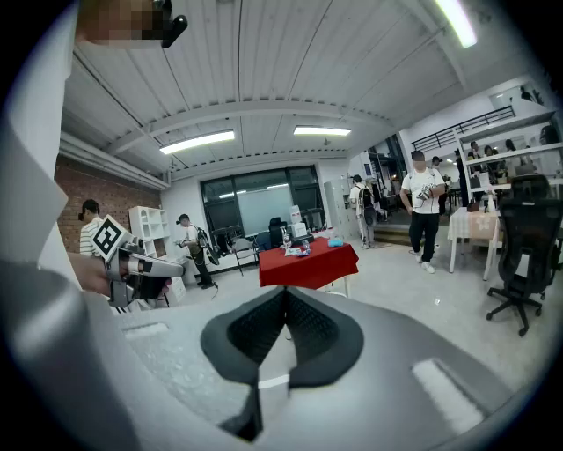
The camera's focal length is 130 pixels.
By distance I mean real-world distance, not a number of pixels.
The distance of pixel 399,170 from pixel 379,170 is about 1.4m.
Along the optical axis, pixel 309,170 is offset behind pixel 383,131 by 1.6m.
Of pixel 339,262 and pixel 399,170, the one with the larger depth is pixel 399,170.
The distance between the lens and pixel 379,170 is 4.7m.
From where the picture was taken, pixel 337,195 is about 3.5m away.
